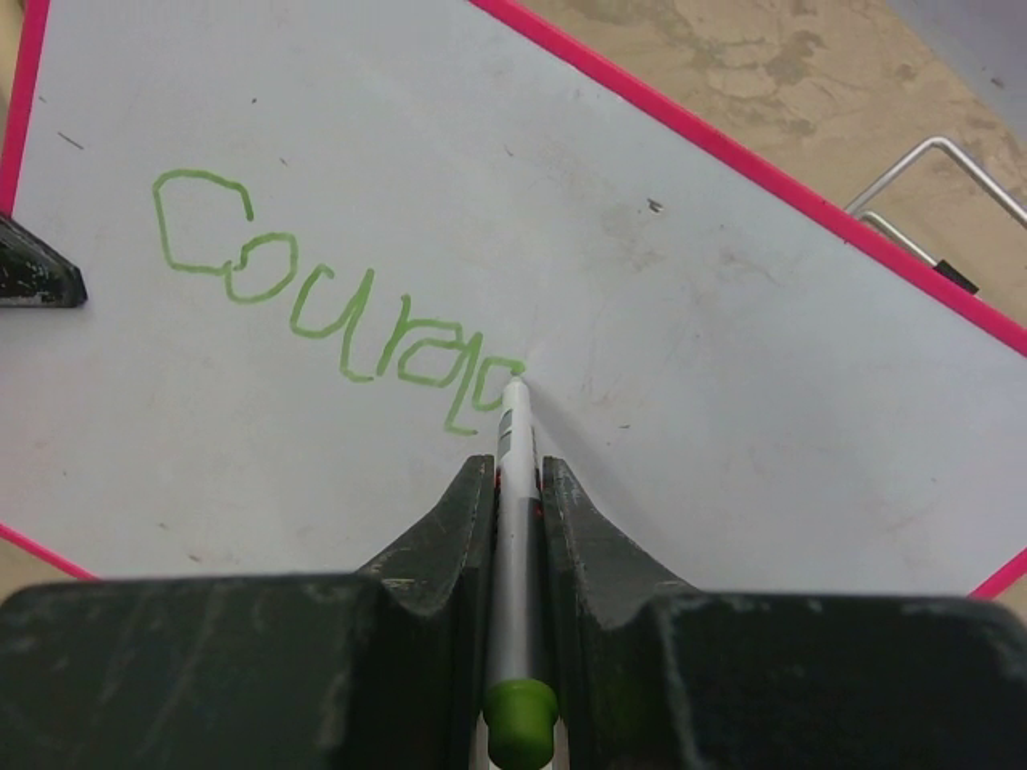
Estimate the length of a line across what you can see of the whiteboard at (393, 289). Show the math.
True size ≈ 27.0 cm
Edges: (88, 283), (938, 301)
Apparent size = √((938 − 88)² + (301 − 283)²) = 850 px
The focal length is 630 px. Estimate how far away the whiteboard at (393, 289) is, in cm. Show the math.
Distance from the camera = focal length × true size ÷ apparent size = 630 × 27.0 ÷ 850 = 20.0 cm
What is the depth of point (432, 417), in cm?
21.6
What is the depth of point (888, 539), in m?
0.199
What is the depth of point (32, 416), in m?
0.243
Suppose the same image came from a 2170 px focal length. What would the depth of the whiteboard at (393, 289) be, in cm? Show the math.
Distance from the camera = focal length × true size ÷ apparent size = 2170 × 27.0 ÷ 850 = 68.9 cm
